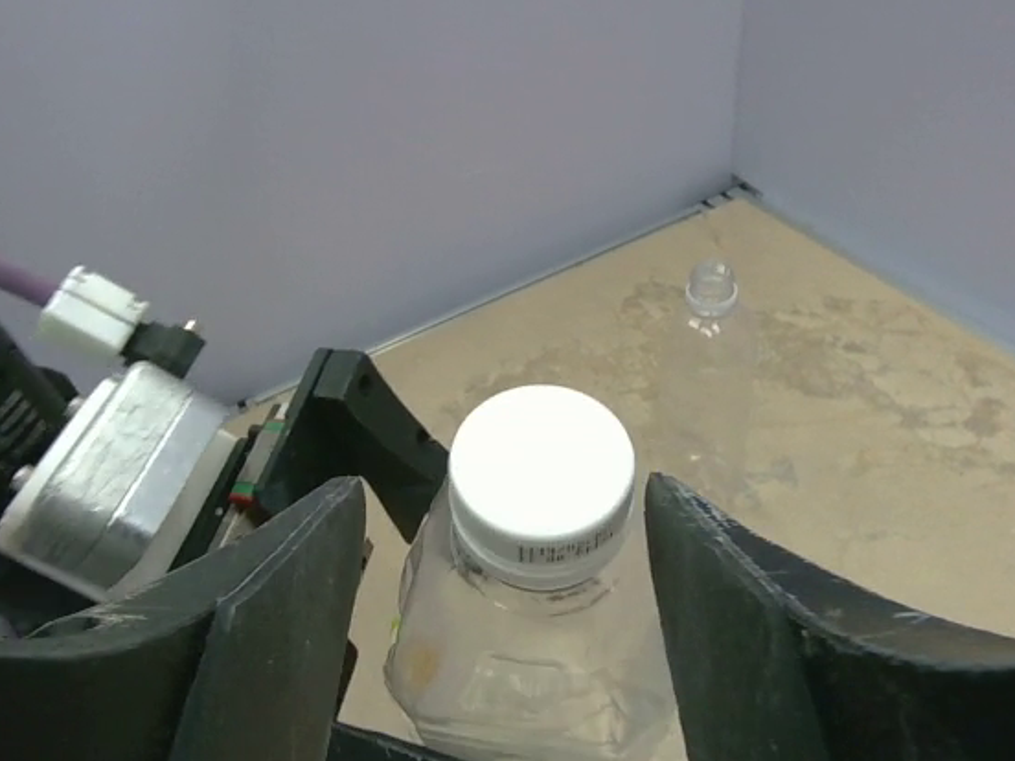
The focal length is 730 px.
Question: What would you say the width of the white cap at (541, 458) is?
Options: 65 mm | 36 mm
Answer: 36 mm

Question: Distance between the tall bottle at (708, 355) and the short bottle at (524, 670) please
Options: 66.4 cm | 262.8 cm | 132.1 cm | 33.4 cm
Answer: 33.4 cm

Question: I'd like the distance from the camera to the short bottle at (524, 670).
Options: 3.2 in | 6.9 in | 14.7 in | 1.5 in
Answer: 6.9 in

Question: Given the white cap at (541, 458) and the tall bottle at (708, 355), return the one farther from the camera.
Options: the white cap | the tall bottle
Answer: the tall bottle

